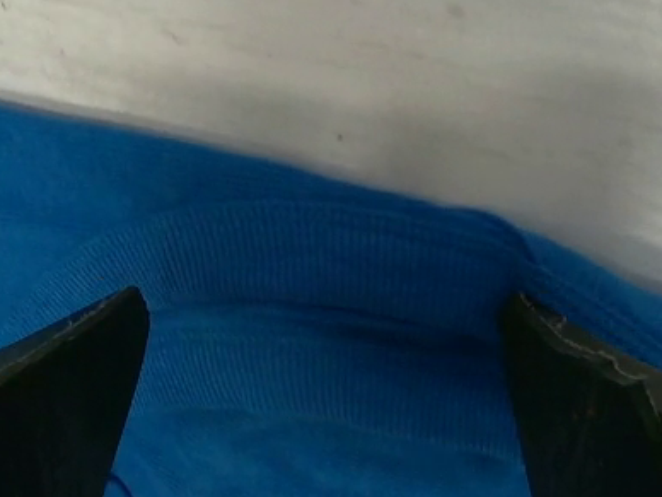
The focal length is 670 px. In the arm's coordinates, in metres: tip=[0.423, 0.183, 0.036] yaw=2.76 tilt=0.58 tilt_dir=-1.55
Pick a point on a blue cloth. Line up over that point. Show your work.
Blue cloth: pixel (318, 477)
Spot straight below the gripper: (333, 292)
Gap right in the image ≈ -0.004 m
Gap up in the image ≈ -0.054 m
Image right, in the arm's axes = (cos(yaw), sin(yaw)) = (cos(2.76), sin(2.76)) = (-0.928, 0.372)
Image up, in the arm's axes = (-sin(yaw), cos(yaw)) = (-0.372, -0.928)
Move = gap right × image right + gap up × image up = -0.004 × (-0.928, 0.372) + (-0.054) × (-0.372, -0.928) = (0.024, 0.049) m
New position = tip + move = (0.423, 0.183) + (0.024, 0.049) = (0.447, 0.232) m
Distance to move = √(0.024² + 0.049²) = 0.055 m
Lined up before the move (within 0.02 m)? 0.055 ≥ 0.02, so no
